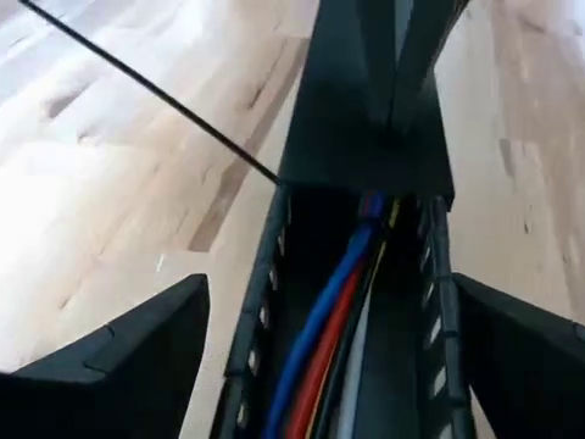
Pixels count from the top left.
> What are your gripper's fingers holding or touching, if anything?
They don't appear to be holding anything.
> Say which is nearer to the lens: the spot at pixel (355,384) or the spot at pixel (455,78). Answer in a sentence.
The spot at pixel (355,384) is the nearer one.
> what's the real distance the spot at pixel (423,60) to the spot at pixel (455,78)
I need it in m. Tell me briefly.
Best guess: 0.133 meters.
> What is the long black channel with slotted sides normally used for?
Holding and routing cables
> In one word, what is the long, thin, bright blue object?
Cable
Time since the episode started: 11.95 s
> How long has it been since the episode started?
11.95 s
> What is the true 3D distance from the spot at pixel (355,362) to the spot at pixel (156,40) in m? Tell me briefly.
Around 0.289 meters.
